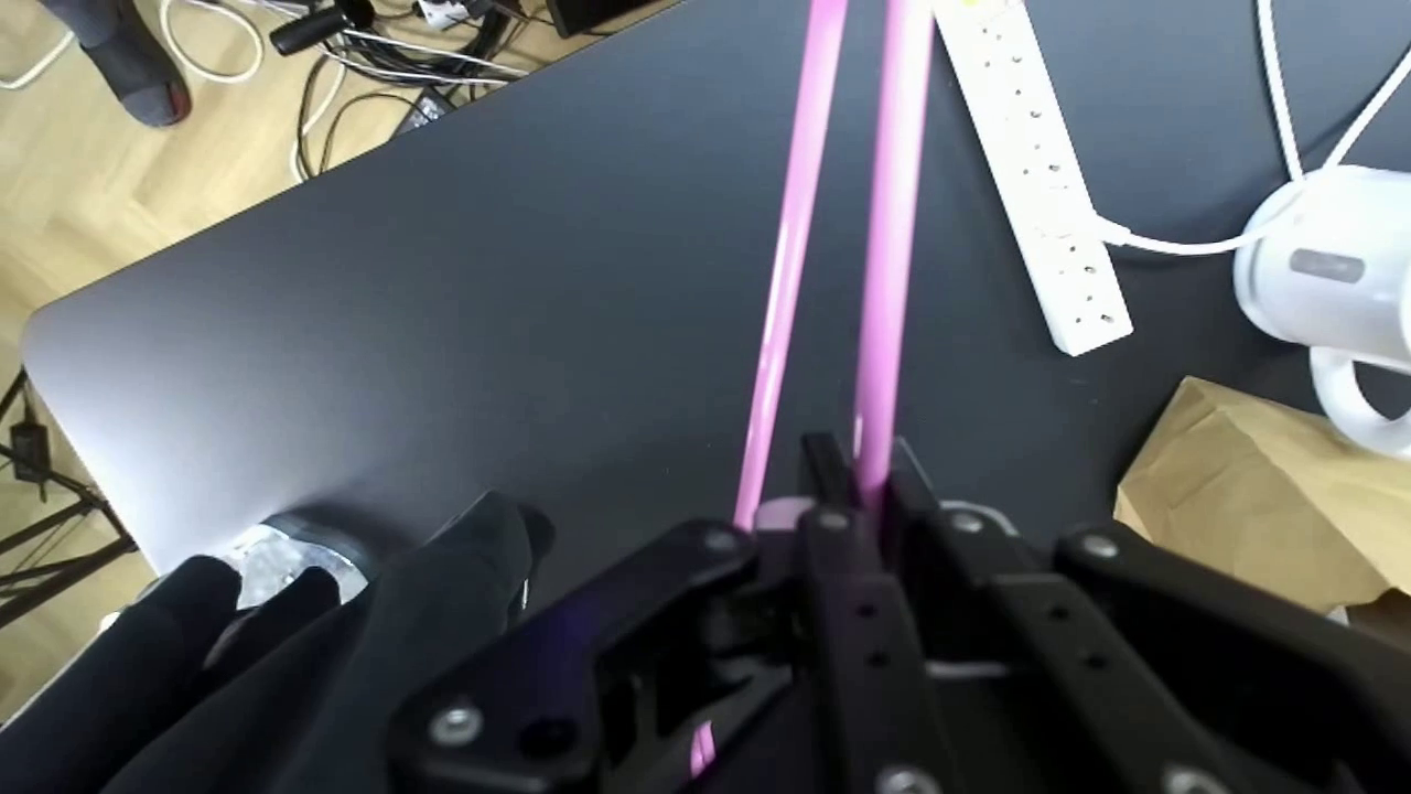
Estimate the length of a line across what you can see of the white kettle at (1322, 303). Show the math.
Actual size ≈ 17.6 cm
Edge pixels: (1322, 171), (1322, 406)
Size in the image = 406 − 171 = 235 px
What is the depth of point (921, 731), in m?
0.07
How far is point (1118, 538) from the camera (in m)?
0.12
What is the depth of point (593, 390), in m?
0.71
